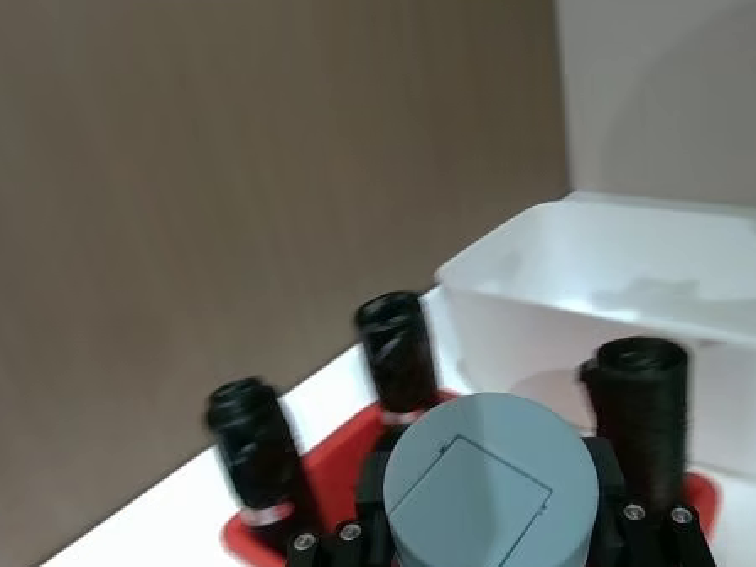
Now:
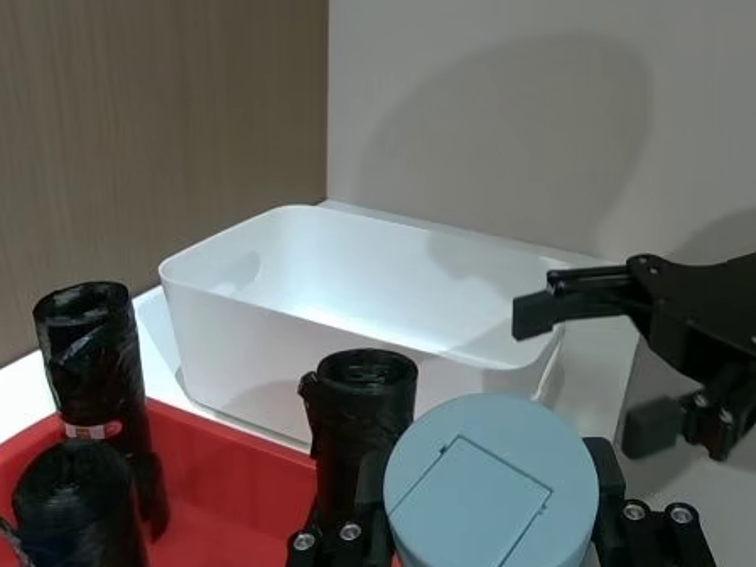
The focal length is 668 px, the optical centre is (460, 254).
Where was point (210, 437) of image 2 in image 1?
hidden
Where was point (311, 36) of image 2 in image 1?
[543, 36]
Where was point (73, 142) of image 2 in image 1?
[356, 172]
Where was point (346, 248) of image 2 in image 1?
[601, 238]
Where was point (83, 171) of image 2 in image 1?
[366, 195]
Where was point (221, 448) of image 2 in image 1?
hidden
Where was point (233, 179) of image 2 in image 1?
[487, 184]
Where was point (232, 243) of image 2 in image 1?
[495, 245]
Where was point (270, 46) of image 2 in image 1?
[507, 54]
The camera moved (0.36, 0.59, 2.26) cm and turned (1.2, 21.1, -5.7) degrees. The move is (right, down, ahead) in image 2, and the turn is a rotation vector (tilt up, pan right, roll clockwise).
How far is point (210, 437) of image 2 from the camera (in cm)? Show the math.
In image 1: hidden, so can't triangulate
Estimated depth ≈ 39.9 cm
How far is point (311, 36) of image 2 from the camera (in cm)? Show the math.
In image 1: (543, 36)
Lens distortion: small
Without the rotation = (543, 36) rotated by (-1.2, -21.1, 5.7) degrees = (315, 45)
Parallax in y = 45 - 36 = 9 px, too small to triangulate
Estimated depth ≈ 88.9 cm
